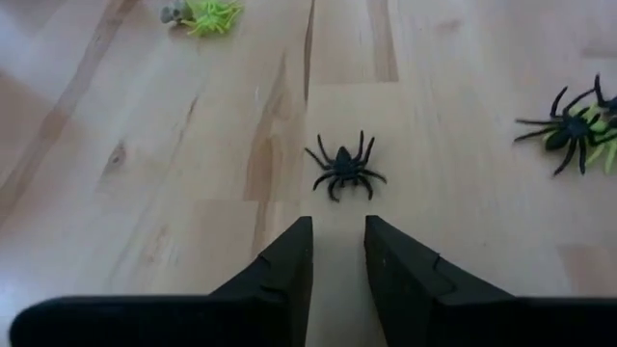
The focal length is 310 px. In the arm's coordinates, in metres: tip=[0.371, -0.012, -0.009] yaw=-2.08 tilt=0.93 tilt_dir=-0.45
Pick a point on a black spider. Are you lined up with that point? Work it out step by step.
Black spider: pixel (345, 169)
Spot straight below the gripper: (340, 233)
Error right in the image ≈ 0.003 m
Error up in the image ≈ 0.026 m
Image right, in the arm's axes = (cos(yaw), sin(yaw)) = (cos(-2.08), sin(-2.08)) = (-0.487, -0.873)
Image up, in the arm's axes = (-sin(yaw), cos(yaw)) = (0.873, -0.487)
Move = error right * image right + error up * image up = 0.003 * (-0.487, -0.873) + 0.026 * (0.873, -0.487) = (0.021, -0.015) m
Target = tip + move = (0.371, -0.012) + (0.021, -0.015) = (0.392, -0.027) m
Length of the move = sqrt(0.021^2 + (-0.015)^2) = 0.026 m
Lined up (within 0.02 m)? 0.026 >= 0.02, so no
